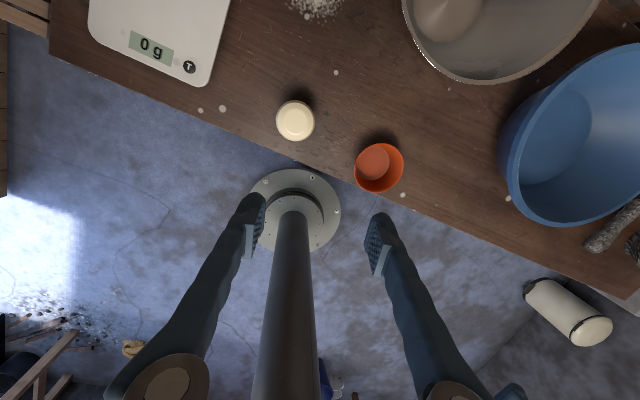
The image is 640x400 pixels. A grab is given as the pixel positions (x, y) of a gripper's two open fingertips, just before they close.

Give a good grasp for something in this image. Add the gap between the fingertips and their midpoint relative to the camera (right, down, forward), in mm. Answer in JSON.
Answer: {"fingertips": [[270, 115], [319, 125]], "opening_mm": 83, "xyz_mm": [-41, -133, 393]}

